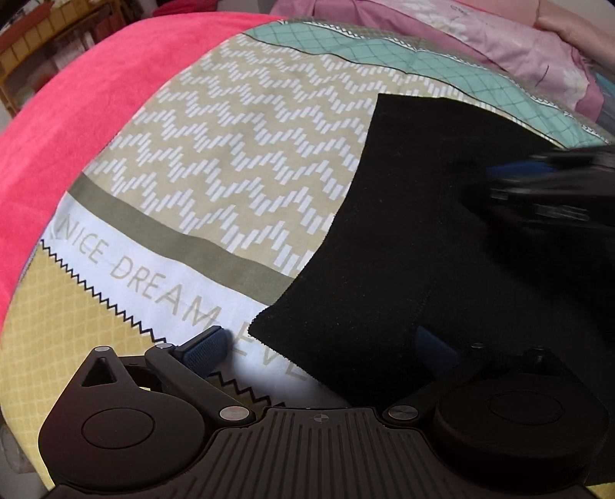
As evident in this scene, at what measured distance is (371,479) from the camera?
4.1cm

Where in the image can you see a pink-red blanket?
(77, 96)

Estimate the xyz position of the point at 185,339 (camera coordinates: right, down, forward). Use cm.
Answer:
(-7.3, 4.4, 14.3)

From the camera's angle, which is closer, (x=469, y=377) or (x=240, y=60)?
(x=469, y=377)

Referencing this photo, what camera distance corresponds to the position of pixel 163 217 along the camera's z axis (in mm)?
189

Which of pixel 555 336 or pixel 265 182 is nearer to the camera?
pixel 555 336

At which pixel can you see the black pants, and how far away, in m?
[415, 214], 0.181 m

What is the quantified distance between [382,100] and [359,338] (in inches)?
8.90

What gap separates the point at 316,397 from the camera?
0.129 metres

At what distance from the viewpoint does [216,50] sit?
0.259m

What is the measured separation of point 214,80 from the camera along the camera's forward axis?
0.249 meters

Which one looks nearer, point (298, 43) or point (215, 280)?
point (215, 280)

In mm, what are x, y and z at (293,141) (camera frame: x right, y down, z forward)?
(-21, -103, 232)

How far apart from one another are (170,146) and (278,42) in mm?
217

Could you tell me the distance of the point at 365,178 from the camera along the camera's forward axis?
0.673 feet

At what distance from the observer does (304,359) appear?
0.138 m

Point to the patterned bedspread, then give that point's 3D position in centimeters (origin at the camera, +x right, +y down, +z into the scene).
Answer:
(230, 153), at (-7.3, -8.9, 21.9)

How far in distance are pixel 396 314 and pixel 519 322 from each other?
3.21 inches

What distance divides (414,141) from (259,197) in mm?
136

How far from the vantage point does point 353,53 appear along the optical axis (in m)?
0.282
